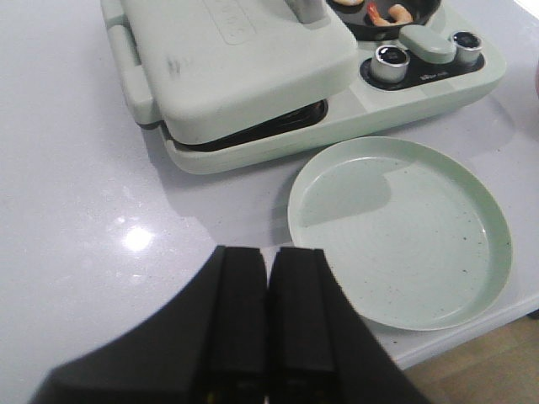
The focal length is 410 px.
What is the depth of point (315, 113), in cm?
36.5
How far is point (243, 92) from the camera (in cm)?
30.8
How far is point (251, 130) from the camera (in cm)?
34.9
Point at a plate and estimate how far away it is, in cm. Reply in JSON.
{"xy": [410, 231], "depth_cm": 36.0}
